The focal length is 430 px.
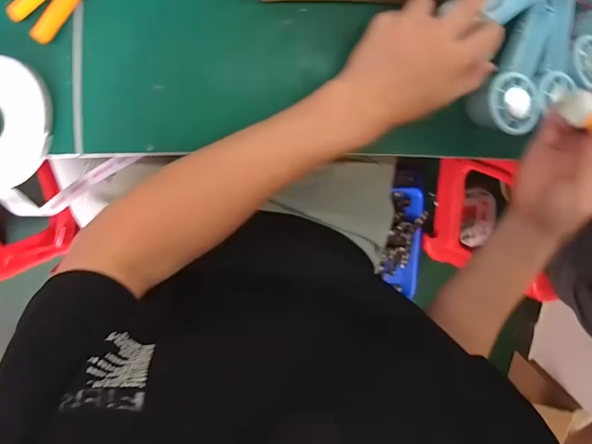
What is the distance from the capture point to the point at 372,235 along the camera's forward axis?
1.811ft

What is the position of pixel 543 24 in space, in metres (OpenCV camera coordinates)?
(0.264, -0.197, 0.350)

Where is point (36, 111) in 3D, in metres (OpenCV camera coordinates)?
(-0.238, -0.103, 0.328)

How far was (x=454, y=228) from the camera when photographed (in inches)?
40.90

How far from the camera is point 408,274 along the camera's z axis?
120.7 cm

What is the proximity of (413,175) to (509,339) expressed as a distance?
0.80m

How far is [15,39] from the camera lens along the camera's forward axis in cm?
31.5

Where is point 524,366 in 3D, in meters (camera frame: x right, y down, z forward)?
(0.874, 0.542, 1.360)

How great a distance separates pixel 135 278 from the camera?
11.32 inches

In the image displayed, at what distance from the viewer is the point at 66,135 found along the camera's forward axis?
0.35 meters

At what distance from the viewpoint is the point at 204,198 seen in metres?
0.29

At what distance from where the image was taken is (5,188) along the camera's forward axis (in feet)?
1.14

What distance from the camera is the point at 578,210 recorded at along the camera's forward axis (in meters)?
0.27
